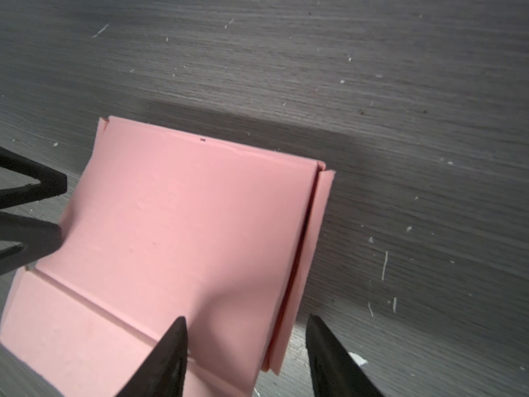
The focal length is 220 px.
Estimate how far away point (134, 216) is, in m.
0.125
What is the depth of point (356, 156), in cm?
14.3
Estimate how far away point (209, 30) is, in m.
0.181
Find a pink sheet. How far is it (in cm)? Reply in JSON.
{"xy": [191, 222], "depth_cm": 11.5}
